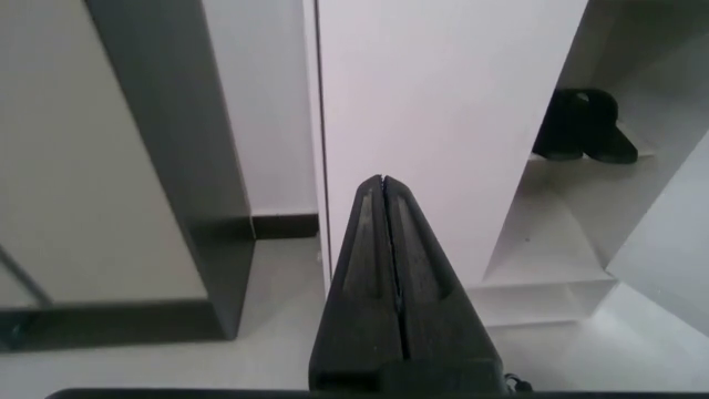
Q: So how far is the black slippers at (585,122) from pixel (327,37)? No need to be exact. Say it as you would aloud.
A: four hundred nine millimetres
Q: So how far is pixel (643,131) from pixel (18,89)? No need to be exact. Say it as you would aloud.
A: seven hundred forty millimetres
Q: So how far is pixel (219,24) from pixel (459,166)? No need to be exact. Say it as you would aloud.
A: four hundred thirteen millimetres
Q: So how far is pixel (326,80) from pixel (196,132)? No need to be exact. Say it as you would aloud.
A: two hundred forty-two millimetres
